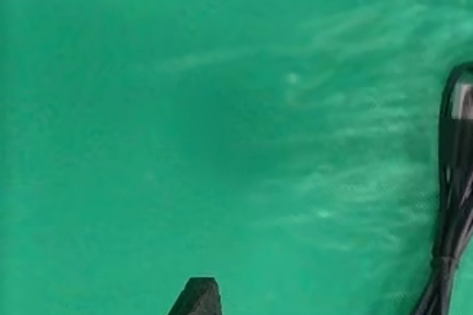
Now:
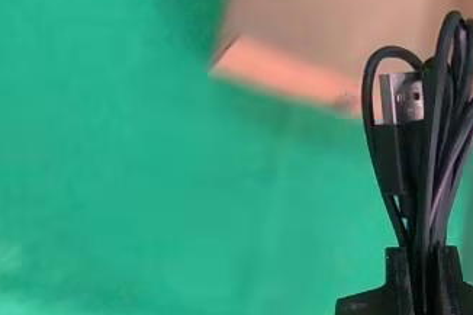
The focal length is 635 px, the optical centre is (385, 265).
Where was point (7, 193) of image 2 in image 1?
out of view
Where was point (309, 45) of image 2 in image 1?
out of view
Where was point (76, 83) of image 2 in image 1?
out of view
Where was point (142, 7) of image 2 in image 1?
out of view
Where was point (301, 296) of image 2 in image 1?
out of view
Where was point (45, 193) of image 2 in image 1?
out of view
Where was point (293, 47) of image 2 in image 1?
out of view
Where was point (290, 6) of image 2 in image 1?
out of view
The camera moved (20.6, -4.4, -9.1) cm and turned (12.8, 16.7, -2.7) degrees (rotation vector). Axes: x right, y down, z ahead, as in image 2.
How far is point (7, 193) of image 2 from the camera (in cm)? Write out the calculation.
Same point in image 1: out of view, so can't triangulate
Estimated depth ≈ 34.9 cm
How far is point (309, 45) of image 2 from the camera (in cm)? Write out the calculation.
Same point in image 1: out of view, so can't triangulate
Estimated depth ≈ 42.1 cm
